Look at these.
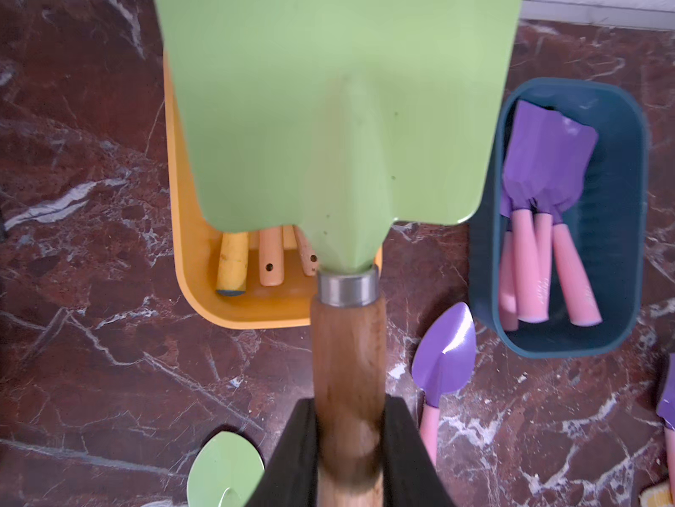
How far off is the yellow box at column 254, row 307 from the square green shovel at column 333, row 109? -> 8.8 inches
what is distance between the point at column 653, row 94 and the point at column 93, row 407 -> 28.3 inches
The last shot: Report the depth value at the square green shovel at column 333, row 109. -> 2.5 inches
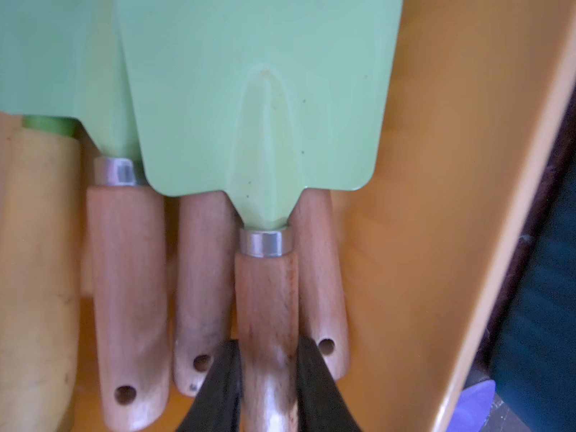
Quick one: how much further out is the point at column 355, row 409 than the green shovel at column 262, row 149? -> 1.0 inches
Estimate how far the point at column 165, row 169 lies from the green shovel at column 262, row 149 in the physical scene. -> 1.1 inches
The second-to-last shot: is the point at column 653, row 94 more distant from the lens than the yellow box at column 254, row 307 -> yes
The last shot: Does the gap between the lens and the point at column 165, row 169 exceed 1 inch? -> yes
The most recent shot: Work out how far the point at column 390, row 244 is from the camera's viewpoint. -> 3.4 inches
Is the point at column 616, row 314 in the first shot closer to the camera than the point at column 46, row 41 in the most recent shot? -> no
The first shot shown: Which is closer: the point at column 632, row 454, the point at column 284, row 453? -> the point at column 284, row 453
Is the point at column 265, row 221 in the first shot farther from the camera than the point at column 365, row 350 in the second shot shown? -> no
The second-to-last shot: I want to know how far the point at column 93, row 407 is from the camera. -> 11.2 inches
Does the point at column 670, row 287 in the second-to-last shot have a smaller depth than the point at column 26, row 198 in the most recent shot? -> no
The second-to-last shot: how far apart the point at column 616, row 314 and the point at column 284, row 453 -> 14.8 inches
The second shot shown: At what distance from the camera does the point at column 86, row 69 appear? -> 2.4 inches
